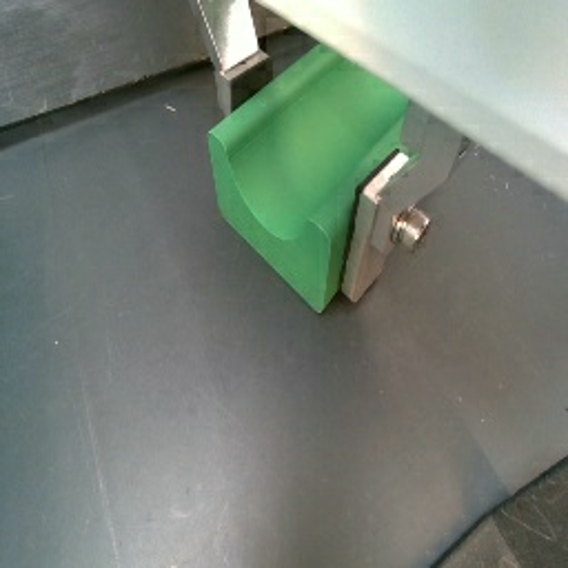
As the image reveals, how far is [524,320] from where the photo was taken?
13.4cm

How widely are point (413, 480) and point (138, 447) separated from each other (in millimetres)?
89

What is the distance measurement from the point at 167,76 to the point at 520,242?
0.624 feet

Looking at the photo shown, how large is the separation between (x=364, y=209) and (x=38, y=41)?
173mm

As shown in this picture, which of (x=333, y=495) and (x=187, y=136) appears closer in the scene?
(x=333, y=495)

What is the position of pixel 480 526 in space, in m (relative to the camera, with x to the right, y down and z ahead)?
(0.059, 0.052, 0.099)

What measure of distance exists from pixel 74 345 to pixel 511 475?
155 millimetres

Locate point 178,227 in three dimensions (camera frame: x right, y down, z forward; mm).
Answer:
(-44, -20, 154)

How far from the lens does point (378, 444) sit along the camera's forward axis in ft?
0.375

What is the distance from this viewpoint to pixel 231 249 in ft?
0.488

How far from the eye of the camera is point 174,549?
4.00 inches

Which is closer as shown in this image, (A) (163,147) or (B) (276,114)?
(B) (276,114)

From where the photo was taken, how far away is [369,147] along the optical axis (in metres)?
0.156

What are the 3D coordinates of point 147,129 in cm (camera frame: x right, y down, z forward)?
(-6.8, -6.2, 18.2)

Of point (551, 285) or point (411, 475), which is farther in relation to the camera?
point (551, 285)

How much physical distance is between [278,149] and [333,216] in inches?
1.83

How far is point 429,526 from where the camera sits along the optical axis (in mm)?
104

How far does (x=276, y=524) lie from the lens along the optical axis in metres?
0.104

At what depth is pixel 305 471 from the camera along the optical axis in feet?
0.363

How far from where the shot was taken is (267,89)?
14.6 cm

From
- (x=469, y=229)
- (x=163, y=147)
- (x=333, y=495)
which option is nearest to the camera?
(x=333, y=495)

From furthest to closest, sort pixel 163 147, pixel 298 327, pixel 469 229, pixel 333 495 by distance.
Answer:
1. pixel 163 147
2. pixel 469 229
3. pixel 298 327
4. pixel 333 495

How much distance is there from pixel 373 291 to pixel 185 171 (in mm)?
99
